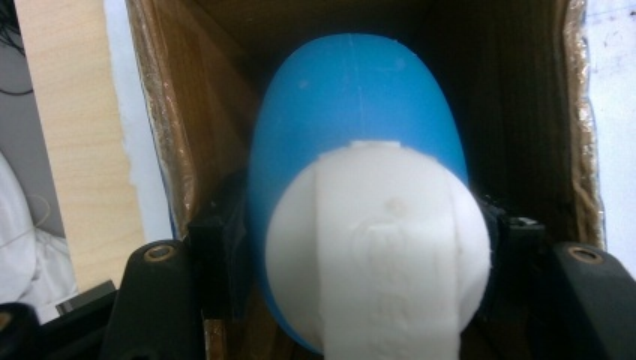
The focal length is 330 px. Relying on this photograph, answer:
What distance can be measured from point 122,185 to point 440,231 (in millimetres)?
281

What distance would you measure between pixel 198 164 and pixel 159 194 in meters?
0.208

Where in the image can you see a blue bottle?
(353, 128)

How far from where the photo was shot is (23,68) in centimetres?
98.1

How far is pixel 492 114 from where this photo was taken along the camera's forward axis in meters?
0.100

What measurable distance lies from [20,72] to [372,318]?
4.436 ft

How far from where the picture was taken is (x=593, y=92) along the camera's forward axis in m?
0.222

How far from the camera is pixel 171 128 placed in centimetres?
8.0

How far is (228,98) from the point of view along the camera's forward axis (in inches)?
4.10

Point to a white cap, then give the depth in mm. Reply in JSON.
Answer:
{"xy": [380, 254], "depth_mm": 57}

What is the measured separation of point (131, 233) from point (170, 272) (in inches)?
9.55

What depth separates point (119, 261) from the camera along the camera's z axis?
0.277 m

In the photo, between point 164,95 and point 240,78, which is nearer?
point 164,95

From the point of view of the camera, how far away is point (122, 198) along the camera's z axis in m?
0.271

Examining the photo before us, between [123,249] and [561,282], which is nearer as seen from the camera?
[561,282]

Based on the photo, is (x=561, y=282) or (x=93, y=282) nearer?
(x=561, y=282)

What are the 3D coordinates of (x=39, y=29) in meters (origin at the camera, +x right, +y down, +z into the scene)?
(-0.234, -0.127, 0.272)

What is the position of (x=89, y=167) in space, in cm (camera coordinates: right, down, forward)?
(-19.4, -1.1, 27.4)

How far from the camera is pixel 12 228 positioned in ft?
3.165
